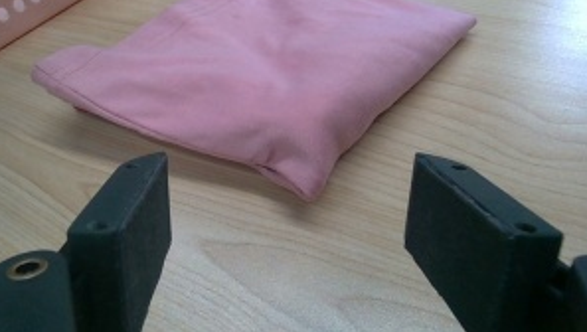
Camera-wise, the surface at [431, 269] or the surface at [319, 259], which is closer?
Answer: The surface at [431, 269].
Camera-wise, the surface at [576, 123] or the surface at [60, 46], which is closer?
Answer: The surface at [576, 123].
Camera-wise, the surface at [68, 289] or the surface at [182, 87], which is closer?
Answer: The surface at [68, 289].
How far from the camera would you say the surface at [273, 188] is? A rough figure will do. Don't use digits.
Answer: Eighteen centimetres.
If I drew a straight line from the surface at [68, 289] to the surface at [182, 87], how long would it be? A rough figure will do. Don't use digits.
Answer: Fourteen centimetres.
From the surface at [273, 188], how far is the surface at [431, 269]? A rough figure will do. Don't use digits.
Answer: Ten centimetres.
